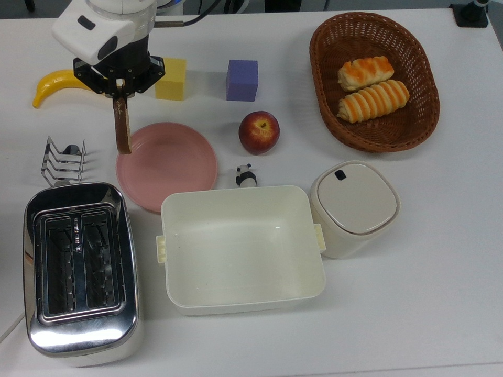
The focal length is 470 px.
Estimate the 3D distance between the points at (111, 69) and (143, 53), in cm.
5.6
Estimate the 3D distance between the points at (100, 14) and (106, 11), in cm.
0.9
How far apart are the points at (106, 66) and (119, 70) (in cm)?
2.1
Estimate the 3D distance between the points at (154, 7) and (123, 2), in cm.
4.8
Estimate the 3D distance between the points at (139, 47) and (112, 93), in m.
0.12
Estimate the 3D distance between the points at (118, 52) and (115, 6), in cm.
7.9
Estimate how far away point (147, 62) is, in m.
0.65
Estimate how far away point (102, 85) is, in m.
0.69
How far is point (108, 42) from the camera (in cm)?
53.3
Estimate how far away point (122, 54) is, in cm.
59.3
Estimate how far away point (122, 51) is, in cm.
58.8
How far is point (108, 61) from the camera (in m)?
0.61
